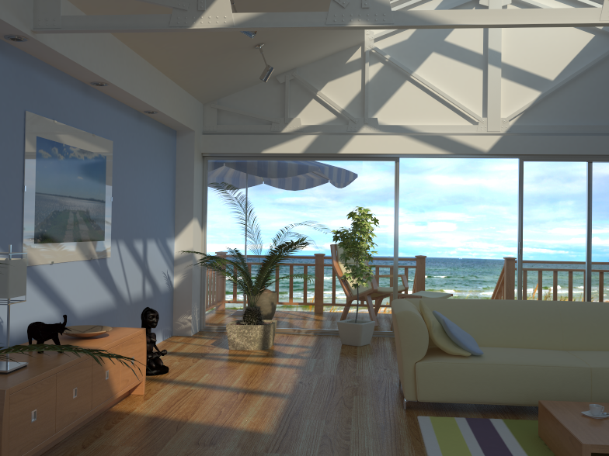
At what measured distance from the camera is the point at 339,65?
301 inches

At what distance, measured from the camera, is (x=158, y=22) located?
3723 mm

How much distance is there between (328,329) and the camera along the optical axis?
25.1ft

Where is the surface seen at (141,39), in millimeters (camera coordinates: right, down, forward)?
(-1247, -1444, 5250)

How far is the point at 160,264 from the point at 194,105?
5.74ft

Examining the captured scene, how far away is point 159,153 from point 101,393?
3.28 m

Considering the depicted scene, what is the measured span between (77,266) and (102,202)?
2.11 feet

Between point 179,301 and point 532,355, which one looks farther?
point 179,301

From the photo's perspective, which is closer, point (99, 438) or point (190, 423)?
point (99, 438)

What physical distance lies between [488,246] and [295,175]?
24.0 feet

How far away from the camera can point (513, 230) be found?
13749 millimetres

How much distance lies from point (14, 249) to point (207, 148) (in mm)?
3828

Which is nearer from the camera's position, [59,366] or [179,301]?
[59,366]

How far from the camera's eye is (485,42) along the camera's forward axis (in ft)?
24.6

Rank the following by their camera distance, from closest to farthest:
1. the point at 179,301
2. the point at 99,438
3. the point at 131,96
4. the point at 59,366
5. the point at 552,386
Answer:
the point at 59,366 → the point at 99,438 → the point at 552,386 → the point at 131,96 → the point at 179,301

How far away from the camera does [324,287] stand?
25.2ft

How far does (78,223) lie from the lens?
16.1 feet

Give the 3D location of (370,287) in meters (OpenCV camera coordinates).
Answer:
(0.72, 0.66, 7.62)

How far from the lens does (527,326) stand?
4991mm

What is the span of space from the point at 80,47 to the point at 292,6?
2.00 metres

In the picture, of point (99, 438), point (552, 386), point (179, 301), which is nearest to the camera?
point (99, 438)

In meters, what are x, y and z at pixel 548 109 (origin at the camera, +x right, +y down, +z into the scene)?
(2.63, -1.28, 7.43)

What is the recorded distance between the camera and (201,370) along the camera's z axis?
5614 mm
